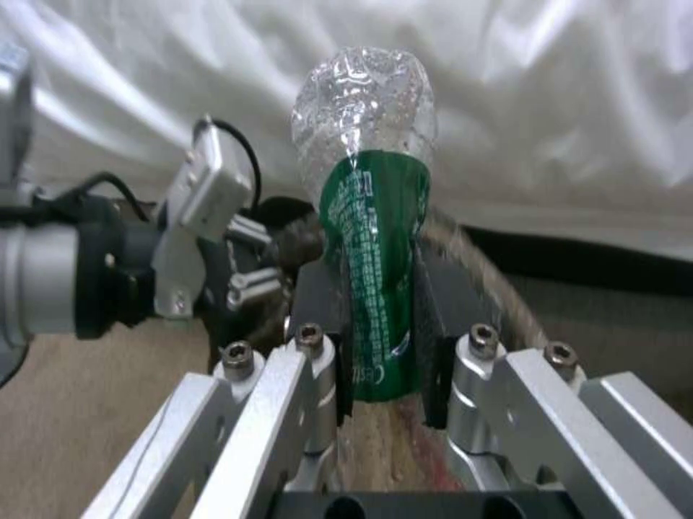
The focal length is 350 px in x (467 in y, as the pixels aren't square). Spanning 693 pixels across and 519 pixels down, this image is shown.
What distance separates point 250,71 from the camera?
0.33 meters

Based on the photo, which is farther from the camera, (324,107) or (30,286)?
(30,286)

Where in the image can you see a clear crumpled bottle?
[369, 216]

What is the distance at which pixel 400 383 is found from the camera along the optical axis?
11.1cm

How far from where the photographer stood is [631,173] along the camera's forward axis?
0.24m

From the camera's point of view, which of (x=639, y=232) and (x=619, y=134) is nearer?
(x=619, y=134)

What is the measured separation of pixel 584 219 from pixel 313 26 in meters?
0.27

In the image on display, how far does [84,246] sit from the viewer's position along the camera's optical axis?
0.822ft

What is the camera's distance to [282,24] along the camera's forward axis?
0.32m

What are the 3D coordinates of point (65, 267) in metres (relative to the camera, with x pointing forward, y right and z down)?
(0.248, -0.200, 0.003)

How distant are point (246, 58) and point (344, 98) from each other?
23.8 cm

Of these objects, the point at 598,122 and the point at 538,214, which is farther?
the point at 538,214

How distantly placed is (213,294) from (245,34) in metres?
0.18

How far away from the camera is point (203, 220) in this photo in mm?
260

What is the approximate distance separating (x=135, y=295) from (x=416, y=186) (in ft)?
0.78

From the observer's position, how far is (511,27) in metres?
0.25

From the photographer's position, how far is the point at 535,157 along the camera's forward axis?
257 mm

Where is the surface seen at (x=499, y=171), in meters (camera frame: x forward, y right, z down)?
(0.277, 0.123, -0.054)
